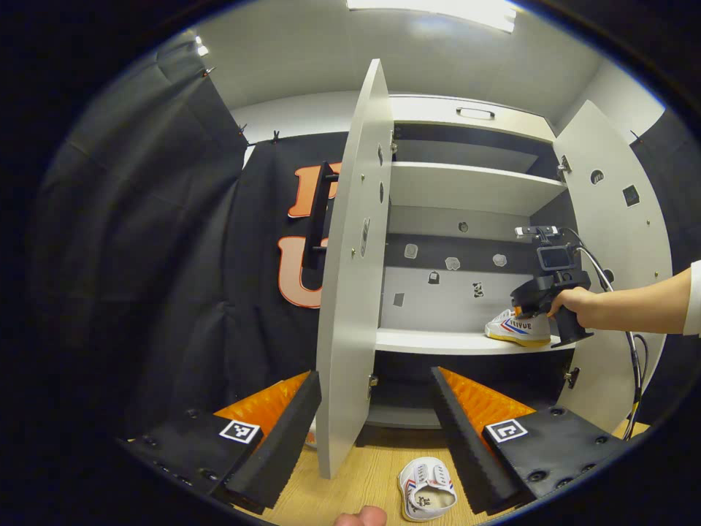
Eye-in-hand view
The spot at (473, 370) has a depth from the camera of 57 centimetres.
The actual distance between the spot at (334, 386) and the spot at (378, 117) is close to 44 centimetres.
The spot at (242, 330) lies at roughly 91 centimetres from the camera.
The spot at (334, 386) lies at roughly 19 centimetres from the camera.
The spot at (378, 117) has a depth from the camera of 32 centimetres.
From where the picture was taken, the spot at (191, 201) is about 70 centimetres away.
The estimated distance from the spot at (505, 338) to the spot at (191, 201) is 109 centimetres.
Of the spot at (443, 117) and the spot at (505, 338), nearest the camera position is the spot at (505, 338).
